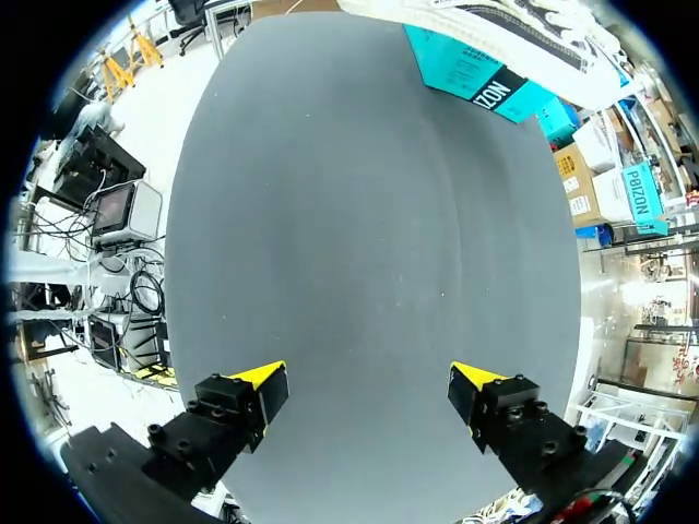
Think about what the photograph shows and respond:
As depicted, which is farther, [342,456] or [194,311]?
[342,456]

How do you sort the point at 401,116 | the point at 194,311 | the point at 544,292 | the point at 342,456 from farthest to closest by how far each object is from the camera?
the point at 544,292, the point at 401,116, the point at 342,456, the point at 194,311

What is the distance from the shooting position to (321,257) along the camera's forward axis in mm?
223

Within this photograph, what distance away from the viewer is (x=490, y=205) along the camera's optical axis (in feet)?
0.901

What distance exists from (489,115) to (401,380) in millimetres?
463

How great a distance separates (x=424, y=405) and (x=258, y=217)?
27.9 centimetres

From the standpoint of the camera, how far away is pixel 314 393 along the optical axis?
0.212 m

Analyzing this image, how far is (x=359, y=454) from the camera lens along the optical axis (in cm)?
21.6

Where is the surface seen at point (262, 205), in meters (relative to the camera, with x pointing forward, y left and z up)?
(0.213, 0.105, 0.075)

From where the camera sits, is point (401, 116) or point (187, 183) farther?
point (401, 116)

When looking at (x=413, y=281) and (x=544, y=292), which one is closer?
(x=413, y=281)

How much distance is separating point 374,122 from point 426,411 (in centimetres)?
36.4

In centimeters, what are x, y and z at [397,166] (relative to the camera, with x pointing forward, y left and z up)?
(24.7, -3.8, 13.1)

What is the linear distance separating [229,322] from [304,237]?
0.115 meters

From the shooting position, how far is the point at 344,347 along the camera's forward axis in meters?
0.222

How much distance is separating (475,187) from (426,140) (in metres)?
0.092

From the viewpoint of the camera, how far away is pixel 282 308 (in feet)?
0.694

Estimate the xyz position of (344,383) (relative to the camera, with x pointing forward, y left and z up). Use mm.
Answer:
(219, 20, -109)

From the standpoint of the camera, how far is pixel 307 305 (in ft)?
0.712

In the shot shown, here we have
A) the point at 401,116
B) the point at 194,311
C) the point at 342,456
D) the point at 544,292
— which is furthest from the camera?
the point at 544,292

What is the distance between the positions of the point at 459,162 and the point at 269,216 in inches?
9.96

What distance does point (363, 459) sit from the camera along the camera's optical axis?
0.216 m

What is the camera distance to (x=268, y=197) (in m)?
0.214
